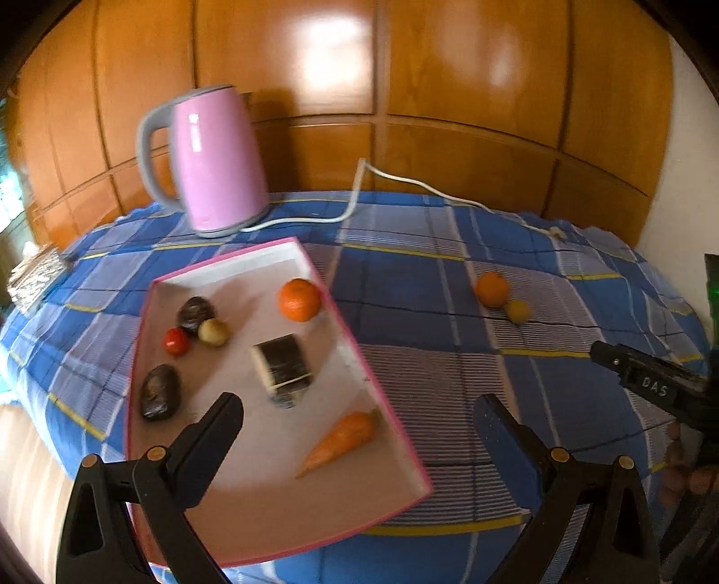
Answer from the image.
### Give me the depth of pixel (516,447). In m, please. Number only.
0.068

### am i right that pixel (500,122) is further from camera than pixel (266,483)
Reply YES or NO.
YES

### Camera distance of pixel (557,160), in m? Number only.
0.405

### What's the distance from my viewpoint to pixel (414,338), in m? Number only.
0.249

